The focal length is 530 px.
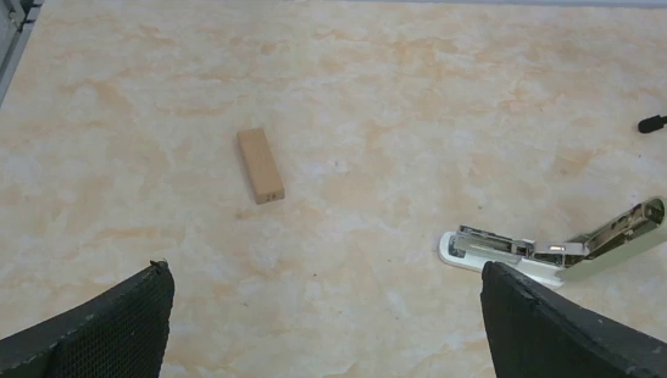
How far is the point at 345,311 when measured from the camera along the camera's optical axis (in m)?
0.41

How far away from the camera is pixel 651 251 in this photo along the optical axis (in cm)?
46.3

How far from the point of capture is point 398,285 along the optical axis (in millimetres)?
427

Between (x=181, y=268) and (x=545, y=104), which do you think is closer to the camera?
(x=181, y=268)

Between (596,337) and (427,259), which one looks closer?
(596,337)

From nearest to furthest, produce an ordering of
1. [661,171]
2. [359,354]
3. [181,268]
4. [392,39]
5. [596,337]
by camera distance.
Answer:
[596,337] < [359,354] < [181,268] < [661,171] < [392,39]

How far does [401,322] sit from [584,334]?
32.7 centimetres

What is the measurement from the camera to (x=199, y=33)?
1.963 feet

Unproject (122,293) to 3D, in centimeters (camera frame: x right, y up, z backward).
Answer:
(-4.6, -2.3, -11.3)

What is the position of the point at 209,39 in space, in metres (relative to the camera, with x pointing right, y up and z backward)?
(-0.139, 0.166, -0.592)

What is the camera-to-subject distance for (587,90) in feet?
1.90

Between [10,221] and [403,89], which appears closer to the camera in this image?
[10,221]

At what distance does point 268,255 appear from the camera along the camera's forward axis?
436 millimetres

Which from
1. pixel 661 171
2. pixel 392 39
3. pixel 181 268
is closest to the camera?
pixel 181 268

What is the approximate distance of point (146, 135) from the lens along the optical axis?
19.84 inches

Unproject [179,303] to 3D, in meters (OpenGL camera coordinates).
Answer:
(-0.120, -0.089, -0.407)

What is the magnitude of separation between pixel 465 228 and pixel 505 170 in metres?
0.10

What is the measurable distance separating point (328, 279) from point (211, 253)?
10.0 cm

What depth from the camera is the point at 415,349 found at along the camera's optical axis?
39.7 cm

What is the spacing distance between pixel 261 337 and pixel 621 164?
38.7 cm

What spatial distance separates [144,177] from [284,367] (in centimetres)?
21.7

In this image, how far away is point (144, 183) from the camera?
0.47 meters

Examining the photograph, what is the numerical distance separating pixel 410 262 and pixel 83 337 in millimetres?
368
